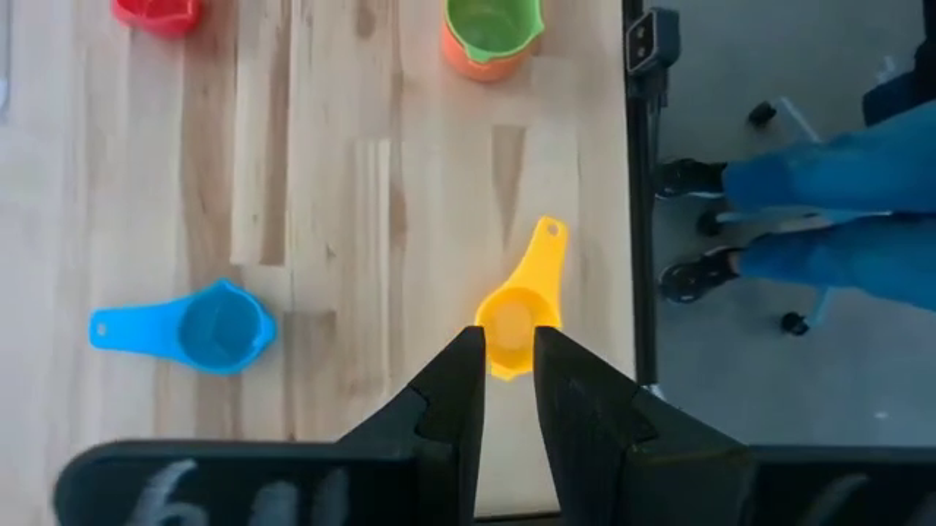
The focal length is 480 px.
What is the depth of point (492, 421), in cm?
42.1
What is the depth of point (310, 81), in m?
0.418
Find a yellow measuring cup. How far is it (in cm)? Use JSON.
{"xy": [518, 309], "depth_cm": 40.0}
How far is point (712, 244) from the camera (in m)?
1.357
